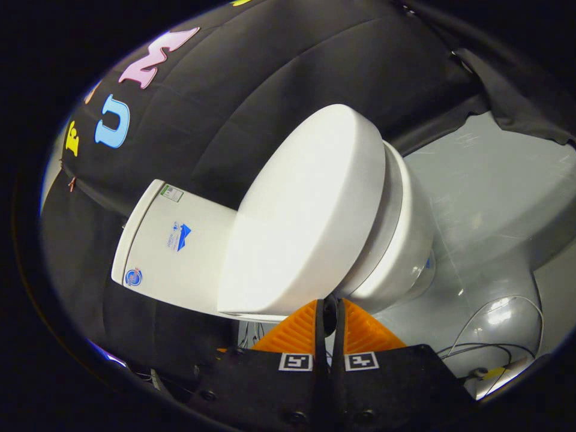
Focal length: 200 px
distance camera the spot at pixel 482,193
Approx. 34.4 cm.
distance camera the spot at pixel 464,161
Approx. 42.2 cm.
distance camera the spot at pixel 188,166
Approx. 77.5 cm.
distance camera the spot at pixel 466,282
Approx. 30.7 cm.
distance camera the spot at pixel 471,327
Approx. 23.0 cm.
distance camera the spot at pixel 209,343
Approx. 102.9 cm.
